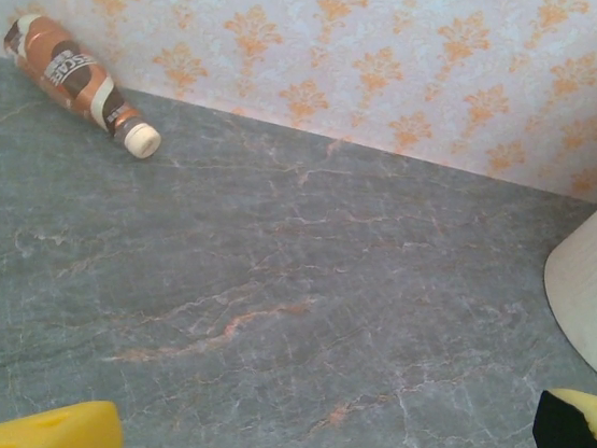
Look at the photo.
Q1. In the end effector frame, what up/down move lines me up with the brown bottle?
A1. up by 4.8 cm

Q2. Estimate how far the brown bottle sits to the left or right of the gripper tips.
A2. left by 23.5 cm

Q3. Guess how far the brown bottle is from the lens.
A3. 39.4 cm

